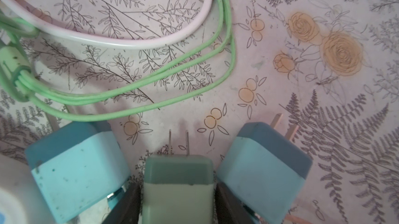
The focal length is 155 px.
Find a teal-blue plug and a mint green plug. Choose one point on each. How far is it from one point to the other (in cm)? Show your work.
Teal-blue plug: pixel (76, 175), depth ≈ 8.4 cm
Mint green plug: pixel (177, 199), depth ≈ 8.1 cm
Offset in the image plane ≈ 5.6 cm
Depth offset = 8.4 − 8.1 = 0.3 cm
Straight-line distance = √(offset in the image plane² + depth offset²) = √(5.6² + 0.3²) = 5.6 cm
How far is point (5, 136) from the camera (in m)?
0.11
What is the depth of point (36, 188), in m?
0.09
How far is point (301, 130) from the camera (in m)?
0.13
